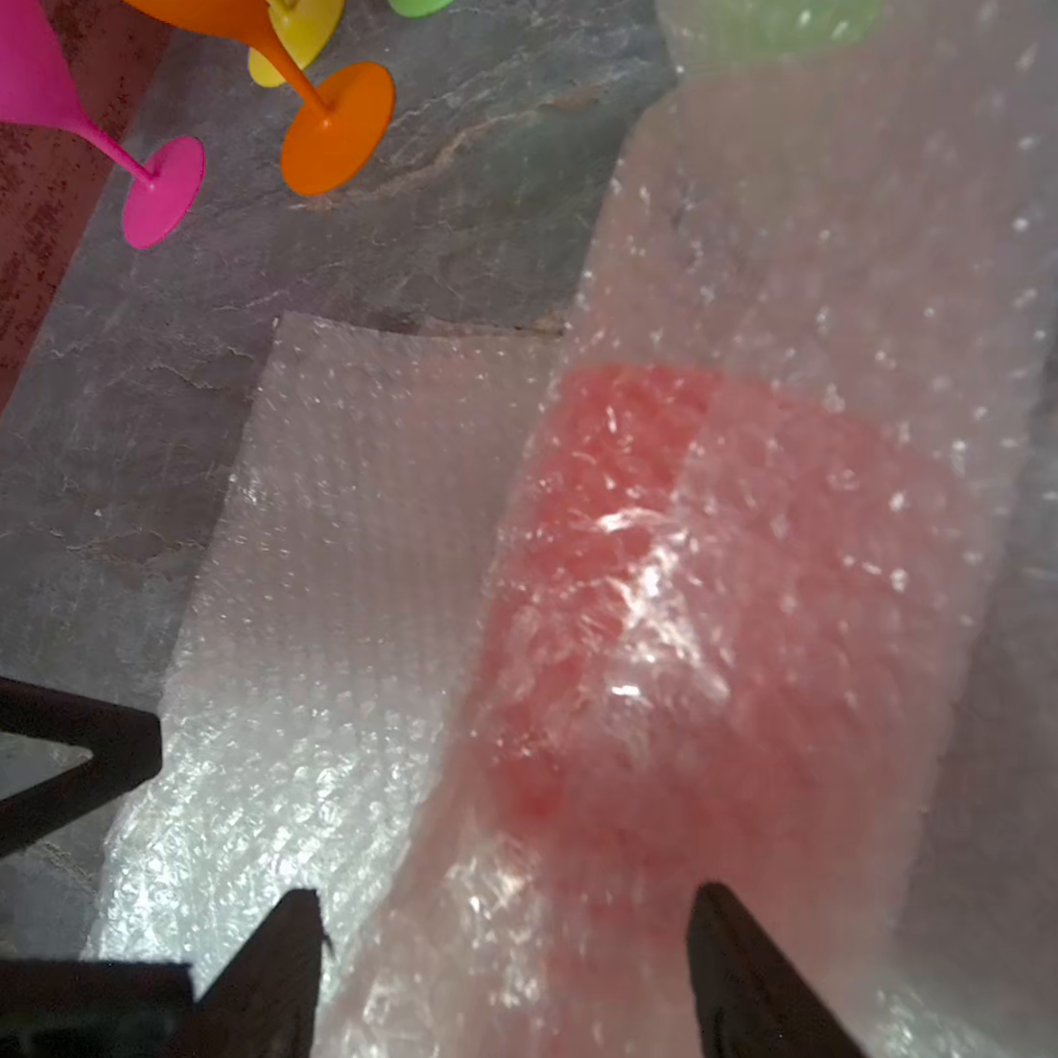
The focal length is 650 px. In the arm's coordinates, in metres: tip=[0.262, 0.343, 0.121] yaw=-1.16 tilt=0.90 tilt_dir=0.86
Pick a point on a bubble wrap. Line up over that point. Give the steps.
Bubble wrap: at (324, 645)
Where the gripper would land: (665, 873)
Offset right in the image: about -0.109 m
Offset up in the image: about 0.064 m
Image right, in the arm's axes = (cos(yaw), sin(yaw)) = (cos(-1.16), sin(-1.16)) = (0.399, -0.917)
Image up, in the arm's axes = (-sin(yaw), cos(yaw)) = (0.917, 0.399)
Move = offset right * image right + offset up * image up = -0.109 * (0.399, -0.917) + 0.064 * (0.917, 0.399) = (0.015, 0.125) m
Goal = tip + move = (0.262, 0.343) + (0.015, 0.125) = (0.277, 0.468) m
Distance to move = sqrt(0.015^2 + 0.125^2) = 0.126 m
Lined up already (within 0.02 m)? 0.126 >= 0.02, so no
